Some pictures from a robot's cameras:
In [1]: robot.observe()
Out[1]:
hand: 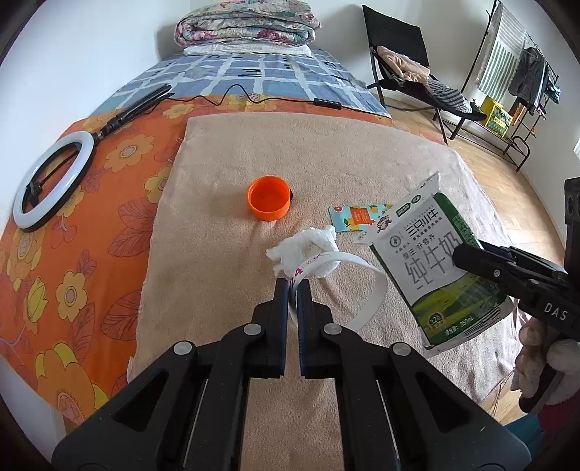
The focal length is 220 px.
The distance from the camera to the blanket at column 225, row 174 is 27.6 cm.
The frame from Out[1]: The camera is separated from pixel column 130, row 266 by 19.8 cm.
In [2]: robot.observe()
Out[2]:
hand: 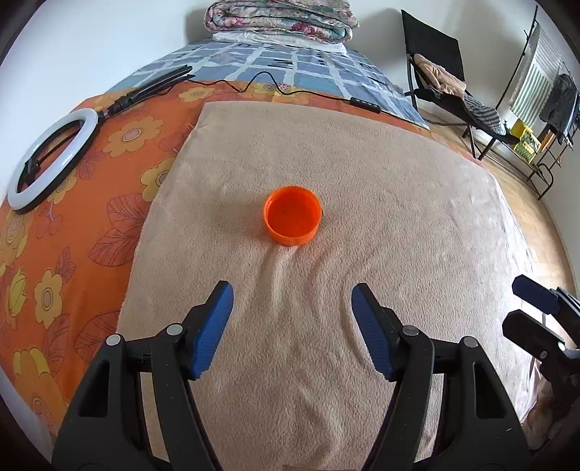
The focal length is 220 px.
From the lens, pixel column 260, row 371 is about 12.8 cm away.
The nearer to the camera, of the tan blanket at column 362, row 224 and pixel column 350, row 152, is the tan blanket at column 362, row 224.
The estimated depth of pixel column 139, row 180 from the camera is 21.2 cm.
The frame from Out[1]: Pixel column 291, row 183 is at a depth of 28.3 cm.
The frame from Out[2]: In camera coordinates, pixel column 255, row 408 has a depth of 11.2 cm.
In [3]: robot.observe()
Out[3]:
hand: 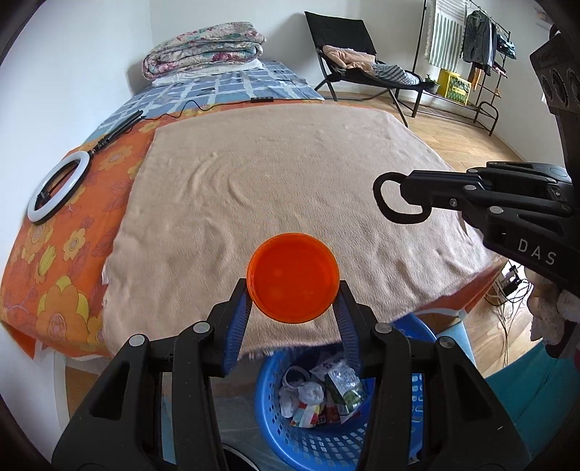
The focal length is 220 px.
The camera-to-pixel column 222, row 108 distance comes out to 54.6 cm.
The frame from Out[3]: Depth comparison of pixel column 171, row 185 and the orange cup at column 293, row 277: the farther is pixel column 171, row 185.
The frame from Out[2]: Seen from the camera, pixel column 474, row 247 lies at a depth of 22.7 cm.
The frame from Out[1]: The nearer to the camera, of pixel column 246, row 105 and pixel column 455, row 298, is pixel column 455, row 298.
